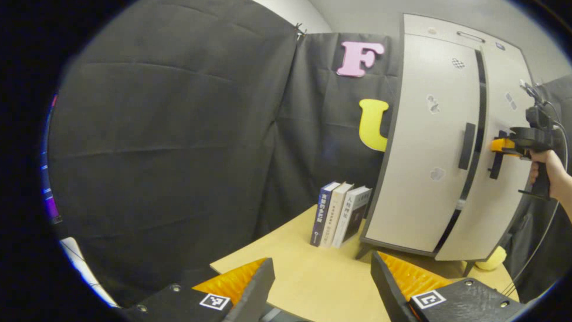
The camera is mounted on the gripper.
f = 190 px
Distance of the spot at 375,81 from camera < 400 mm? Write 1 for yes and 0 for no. 0
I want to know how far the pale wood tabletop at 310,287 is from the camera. Approximately 473 mm
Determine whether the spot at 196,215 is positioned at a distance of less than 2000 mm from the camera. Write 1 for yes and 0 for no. 1
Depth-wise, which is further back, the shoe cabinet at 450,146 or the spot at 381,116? The spot at 381,116
